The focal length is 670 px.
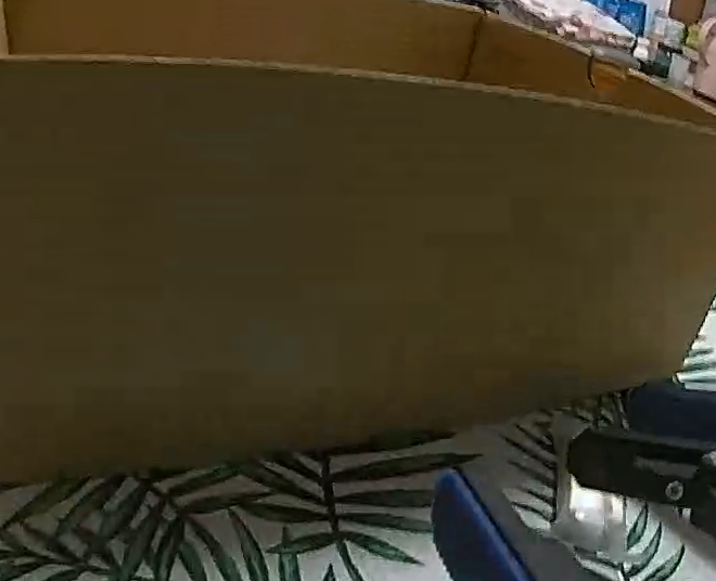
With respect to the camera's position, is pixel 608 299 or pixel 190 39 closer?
pixel 608 299

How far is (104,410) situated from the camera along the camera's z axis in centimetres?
16.5

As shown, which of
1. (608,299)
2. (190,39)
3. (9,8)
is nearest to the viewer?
(608,299)

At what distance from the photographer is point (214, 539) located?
0.572 ft

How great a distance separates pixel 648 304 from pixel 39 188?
22.7 cm

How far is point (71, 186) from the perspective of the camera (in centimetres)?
12.6

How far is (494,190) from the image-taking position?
0.18 metres

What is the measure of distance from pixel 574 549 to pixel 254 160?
160 mm

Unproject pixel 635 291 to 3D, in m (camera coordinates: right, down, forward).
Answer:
(0.108, 0.000, 0.242)

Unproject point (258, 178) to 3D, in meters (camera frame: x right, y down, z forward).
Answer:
(-0.021, -0.025, 0.144)

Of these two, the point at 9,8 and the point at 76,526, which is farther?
the point at 9,8

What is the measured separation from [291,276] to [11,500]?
4.02 inches

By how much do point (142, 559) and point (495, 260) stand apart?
130mm

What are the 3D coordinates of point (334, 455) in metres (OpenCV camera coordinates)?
(-0.007, 0.054, 0.215)

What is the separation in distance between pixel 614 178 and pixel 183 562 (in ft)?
0.56

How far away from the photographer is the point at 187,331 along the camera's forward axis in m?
0.16

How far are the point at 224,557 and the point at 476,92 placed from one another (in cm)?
13.8

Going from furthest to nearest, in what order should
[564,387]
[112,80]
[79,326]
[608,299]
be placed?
[564,387] → [608,299] → [79,326] → [112,80]

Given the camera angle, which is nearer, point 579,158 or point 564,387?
point 579,158

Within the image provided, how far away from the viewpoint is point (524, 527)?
0.318ft

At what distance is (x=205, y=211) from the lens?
143mm

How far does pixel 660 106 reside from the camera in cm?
30.0

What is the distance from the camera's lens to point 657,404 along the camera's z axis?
226 mm
